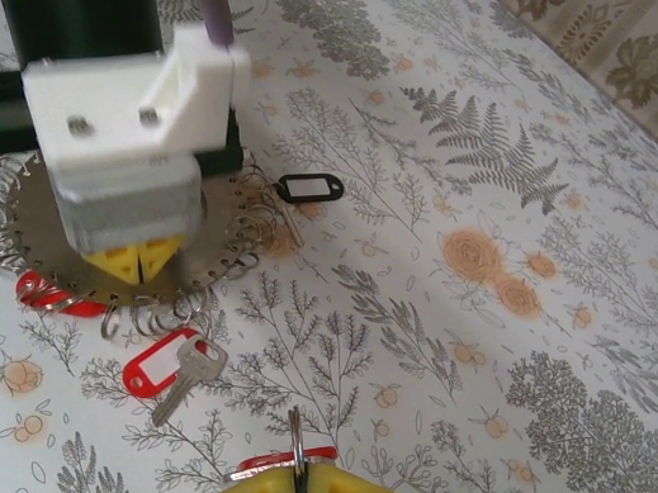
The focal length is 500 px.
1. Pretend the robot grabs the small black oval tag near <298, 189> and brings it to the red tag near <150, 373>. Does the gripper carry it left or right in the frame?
left
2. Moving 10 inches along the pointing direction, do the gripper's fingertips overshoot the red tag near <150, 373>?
Yes.
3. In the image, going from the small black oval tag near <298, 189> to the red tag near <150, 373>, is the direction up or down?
down
